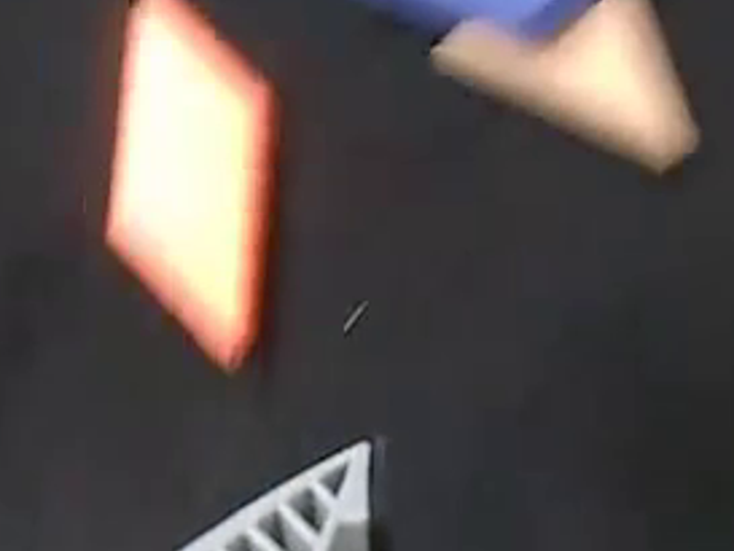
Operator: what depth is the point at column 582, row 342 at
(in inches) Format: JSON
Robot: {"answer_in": 8.1}
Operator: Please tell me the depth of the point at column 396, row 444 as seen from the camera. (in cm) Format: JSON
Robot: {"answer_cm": 20.7}
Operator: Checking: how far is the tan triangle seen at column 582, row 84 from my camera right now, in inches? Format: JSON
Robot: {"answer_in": 8.5}
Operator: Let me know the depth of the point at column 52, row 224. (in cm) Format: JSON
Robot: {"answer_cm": 22.8}
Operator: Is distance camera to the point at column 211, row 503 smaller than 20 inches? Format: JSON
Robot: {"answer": true}
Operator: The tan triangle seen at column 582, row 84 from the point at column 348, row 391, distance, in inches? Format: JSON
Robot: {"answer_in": 2.7}
